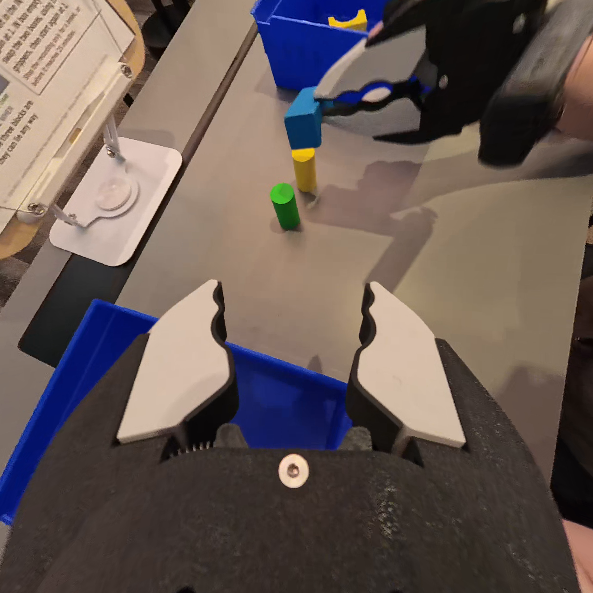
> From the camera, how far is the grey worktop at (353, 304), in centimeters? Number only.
32.8
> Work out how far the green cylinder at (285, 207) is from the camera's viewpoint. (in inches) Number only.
12.5
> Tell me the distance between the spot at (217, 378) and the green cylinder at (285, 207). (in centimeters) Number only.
28.2
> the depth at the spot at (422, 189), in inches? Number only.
14.1
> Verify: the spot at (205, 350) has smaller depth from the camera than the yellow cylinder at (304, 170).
Yes.
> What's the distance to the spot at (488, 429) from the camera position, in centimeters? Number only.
6.2
